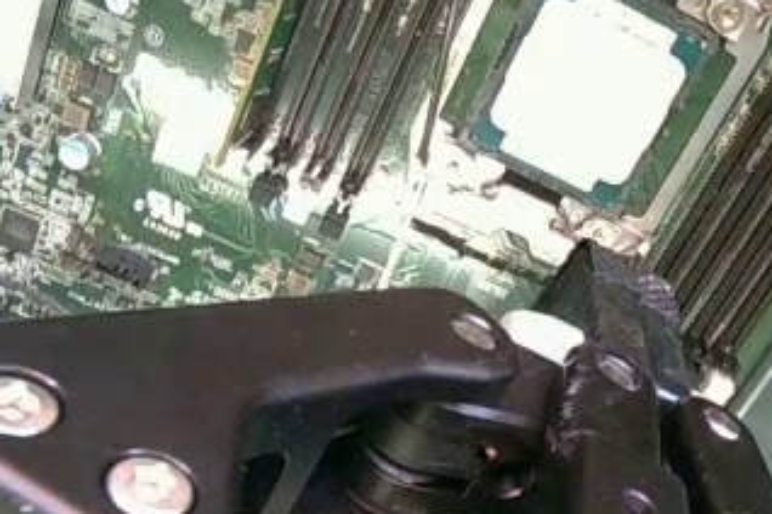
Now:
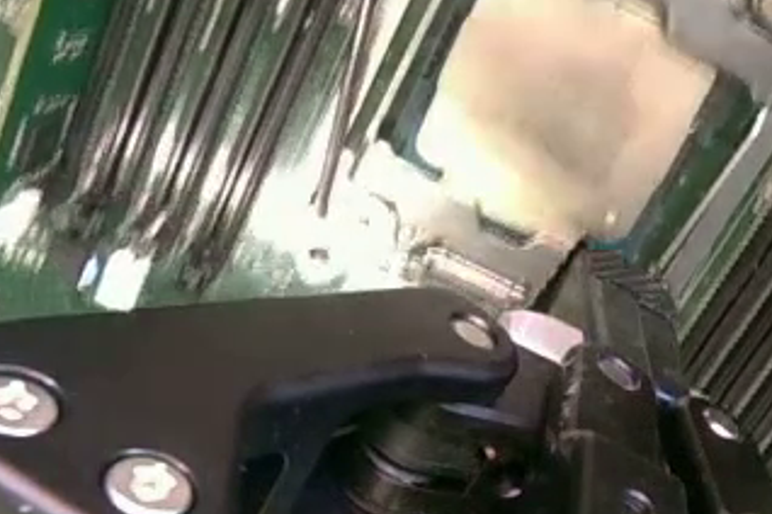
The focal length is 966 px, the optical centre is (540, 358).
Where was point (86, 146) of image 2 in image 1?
[272, 118]
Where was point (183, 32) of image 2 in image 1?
[338, 42]
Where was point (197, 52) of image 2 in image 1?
[346, 53]
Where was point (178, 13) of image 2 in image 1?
[336, 30]
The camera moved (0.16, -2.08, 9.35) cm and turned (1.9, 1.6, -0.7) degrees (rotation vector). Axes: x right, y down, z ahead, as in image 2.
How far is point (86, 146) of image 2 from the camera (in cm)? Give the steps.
Match in image 1: (272, 118)
Lens distortion: small
With the camera's turn undone = (272, 118) rotated by (-1.9, -1.6, 0.7) degrees = (248, 147)
Disparity in x = 248 − 86 = 162 px
Pixels from centre = 248 − 540 = -292 px
Depth = (focal length × move right − pixels from centre × move ahead) ÷ disparity = (966 × 0.16 − (-292) × 9.35) ÷ 162 = (154.56 − (-2730.2)) ÷ 162 = 2884.76 ÷ 162 = 17.8 cm
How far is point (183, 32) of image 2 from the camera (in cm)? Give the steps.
Match in image 1: (338, 42)
Lens distortion: small
With the camera's turn undone = (338, 42) rotated by (-1.9, -1.6, 0.7) degrees = (316, 73)
Disparity in x = 316 − 183 = 133 px
Pixels from centre = 316 − 540 = -224 px
Depth = (focal length × move right − pixels from centre × move ahead) ÷ disparity = (966 × 0.16 − (-224) × 9.35) ÷ 133 = (154.56 − (-2094.4)) ÷ 133 = 2248.96 ÷ 133 = 16.9 cm
